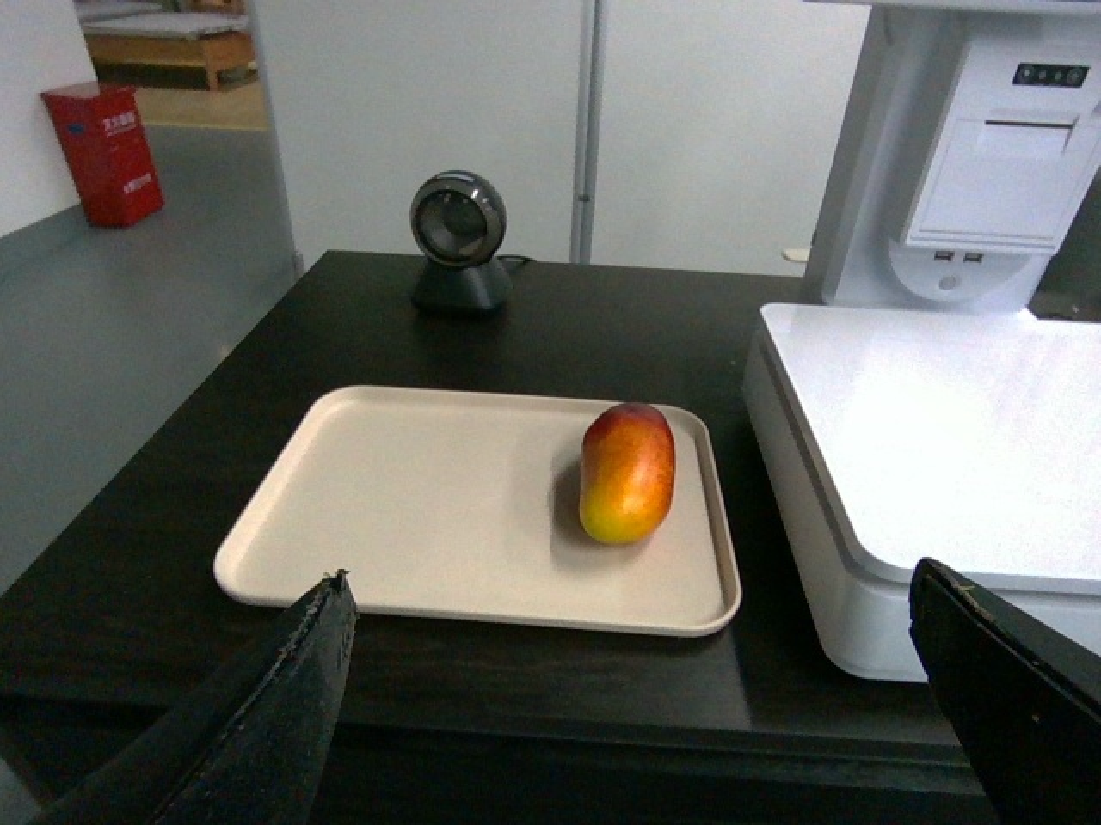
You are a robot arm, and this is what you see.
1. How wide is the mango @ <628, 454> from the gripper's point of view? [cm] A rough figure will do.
The mango @ <628, 454>: about 6 cm.
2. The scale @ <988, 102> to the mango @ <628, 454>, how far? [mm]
That's roughly 365 mm.
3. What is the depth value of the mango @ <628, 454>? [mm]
420 mm.
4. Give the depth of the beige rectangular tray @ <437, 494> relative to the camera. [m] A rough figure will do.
The camera is 0.47 m from the beige rectangular tray @ <437, 494>.
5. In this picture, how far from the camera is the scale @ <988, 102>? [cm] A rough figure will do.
Its depth is about 48 cm.
